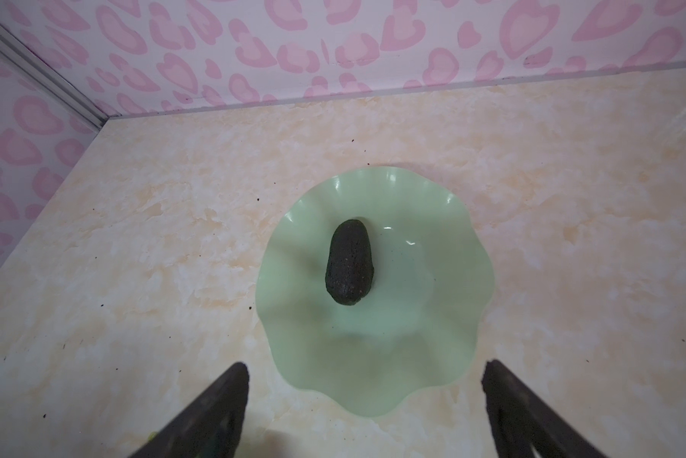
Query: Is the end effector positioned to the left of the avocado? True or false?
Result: False
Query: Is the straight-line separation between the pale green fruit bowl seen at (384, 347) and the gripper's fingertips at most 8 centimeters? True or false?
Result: False
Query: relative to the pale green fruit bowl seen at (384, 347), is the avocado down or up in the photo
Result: Up
